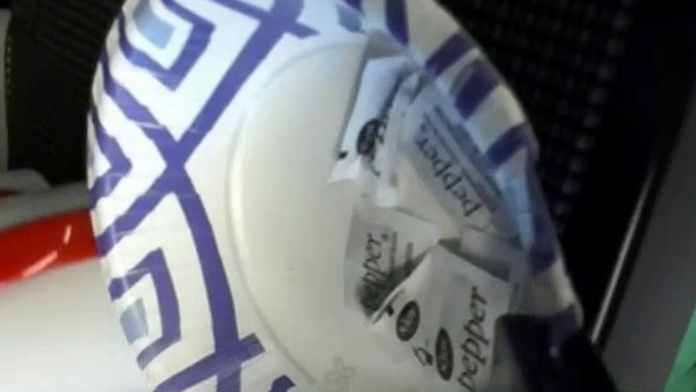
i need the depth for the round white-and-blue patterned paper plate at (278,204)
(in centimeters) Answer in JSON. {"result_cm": 21.5}
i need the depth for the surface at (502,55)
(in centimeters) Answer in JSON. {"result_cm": 21.6}
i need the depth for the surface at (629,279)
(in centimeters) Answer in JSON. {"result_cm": 20.1}
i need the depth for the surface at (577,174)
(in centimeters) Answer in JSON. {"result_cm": 20.4}
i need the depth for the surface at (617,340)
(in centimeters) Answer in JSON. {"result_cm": 21.0}
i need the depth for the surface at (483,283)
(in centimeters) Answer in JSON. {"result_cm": 17.6}
